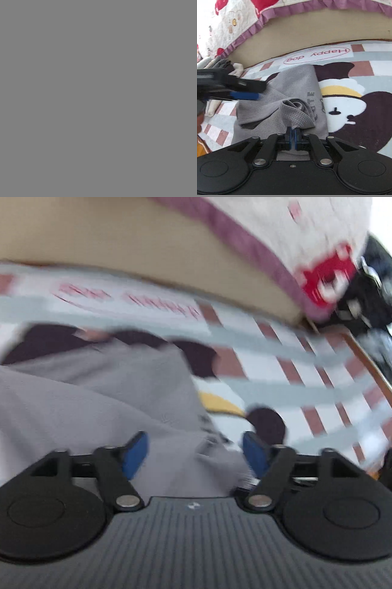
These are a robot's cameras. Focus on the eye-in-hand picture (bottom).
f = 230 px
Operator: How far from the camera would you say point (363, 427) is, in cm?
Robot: It's 59.5 centimeters away.
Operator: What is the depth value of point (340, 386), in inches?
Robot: Depth: 26.3 inches.
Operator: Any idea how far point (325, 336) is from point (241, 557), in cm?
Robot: 91.8 centimeters
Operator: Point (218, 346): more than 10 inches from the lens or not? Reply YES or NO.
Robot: YES
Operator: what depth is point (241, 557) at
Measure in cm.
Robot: 4.2 centimeters, roughly.
